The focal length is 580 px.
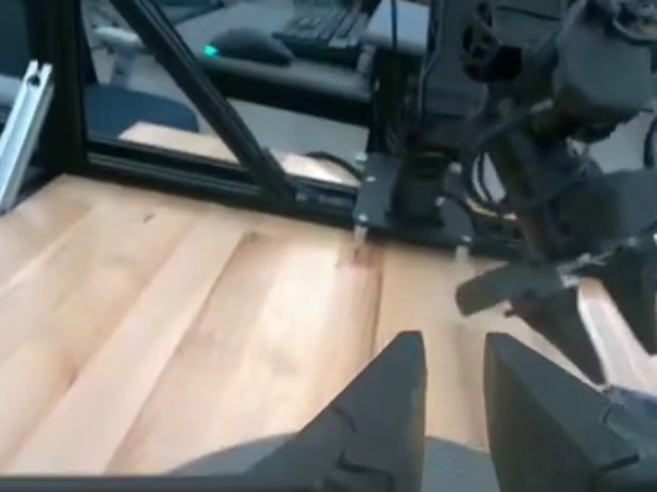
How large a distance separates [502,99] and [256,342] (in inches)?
9.68

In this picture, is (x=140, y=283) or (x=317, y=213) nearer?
(x=140, y=283)

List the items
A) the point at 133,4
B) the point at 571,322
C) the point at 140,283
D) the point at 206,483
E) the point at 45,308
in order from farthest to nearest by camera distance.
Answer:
the point at 133,4 → the point at 140,283 → the point at 45,308 → the point at 571,322 → the point at 206,483

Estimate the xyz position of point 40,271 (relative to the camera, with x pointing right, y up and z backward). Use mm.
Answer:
(-217, -20, -476)

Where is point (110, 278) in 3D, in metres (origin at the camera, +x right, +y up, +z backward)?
(-0.168, -0.026, -0.481)

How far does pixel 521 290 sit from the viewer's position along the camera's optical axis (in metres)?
0.350

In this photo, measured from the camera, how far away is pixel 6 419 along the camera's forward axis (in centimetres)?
34.8

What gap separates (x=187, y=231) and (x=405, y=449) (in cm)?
51.1

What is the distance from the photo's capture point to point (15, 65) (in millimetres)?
1494

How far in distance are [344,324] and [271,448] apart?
14.1 centimetres

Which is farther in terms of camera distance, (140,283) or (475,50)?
(140,283)

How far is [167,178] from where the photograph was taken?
62.1cm

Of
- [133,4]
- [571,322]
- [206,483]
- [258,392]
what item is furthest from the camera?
[133,4]

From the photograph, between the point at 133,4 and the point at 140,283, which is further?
the point at 133,4

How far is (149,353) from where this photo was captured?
41.0 centimetres

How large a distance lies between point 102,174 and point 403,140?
12.13 inches

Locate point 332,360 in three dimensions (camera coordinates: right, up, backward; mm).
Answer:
(4, -84, -427)

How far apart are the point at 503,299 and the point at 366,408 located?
294 mm

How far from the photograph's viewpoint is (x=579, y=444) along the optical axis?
6.4 centimetres

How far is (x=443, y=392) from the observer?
0.413 meters

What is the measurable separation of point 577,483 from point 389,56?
2.819ft

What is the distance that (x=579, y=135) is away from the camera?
1.146 feet

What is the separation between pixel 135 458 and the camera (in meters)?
0.334
